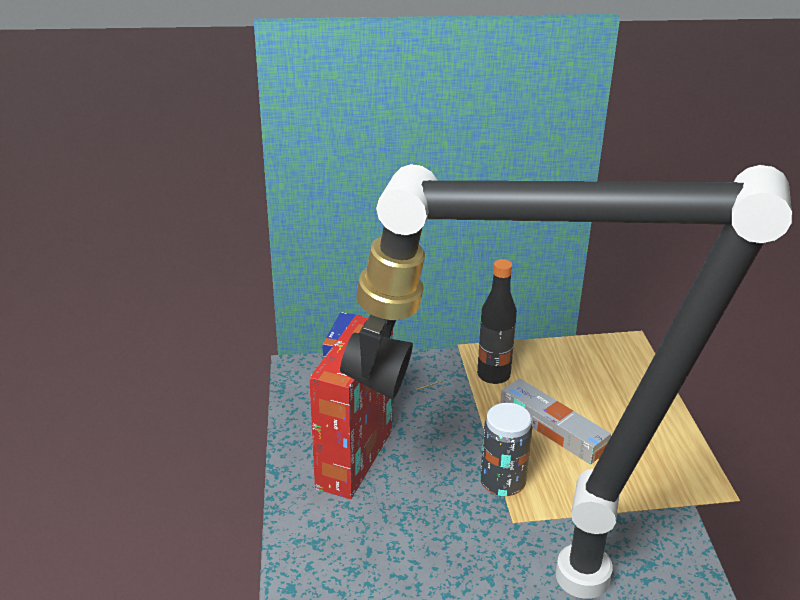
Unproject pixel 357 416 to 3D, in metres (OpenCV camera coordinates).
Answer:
(-0.062, 0.171, 1.449)

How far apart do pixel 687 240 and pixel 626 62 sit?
1.898 meters

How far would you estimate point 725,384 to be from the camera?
3.123 m

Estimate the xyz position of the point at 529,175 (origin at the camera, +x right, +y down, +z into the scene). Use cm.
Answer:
(26.4, -25.4, 201.5)

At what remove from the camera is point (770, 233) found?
99.9 centimetres

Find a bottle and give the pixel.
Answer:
(497,328)

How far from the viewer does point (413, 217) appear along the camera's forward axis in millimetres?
1097

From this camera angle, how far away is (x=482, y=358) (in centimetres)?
172.7

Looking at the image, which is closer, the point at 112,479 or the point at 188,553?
the point at 188,553

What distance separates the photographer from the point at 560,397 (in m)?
1.715

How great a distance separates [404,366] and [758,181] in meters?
0.514

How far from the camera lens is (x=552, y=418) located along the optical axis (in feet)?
5.281

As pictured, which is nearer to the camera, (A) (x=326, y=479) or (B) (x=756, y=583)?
(A) (x=326, y=479)

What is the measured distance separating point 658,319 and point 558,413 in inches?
74.95

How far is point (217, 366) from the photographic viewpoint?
10.392ft

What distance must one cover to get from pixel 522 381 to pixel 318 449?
15.81 inches

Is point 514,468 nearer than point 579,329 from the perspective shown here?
Yes

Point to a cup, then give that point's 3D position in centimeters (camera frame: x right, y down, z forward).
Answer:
[381, 365], at (-2.3, 8.2, 123.9)

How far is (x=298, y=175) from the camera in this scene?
1974 millimetres
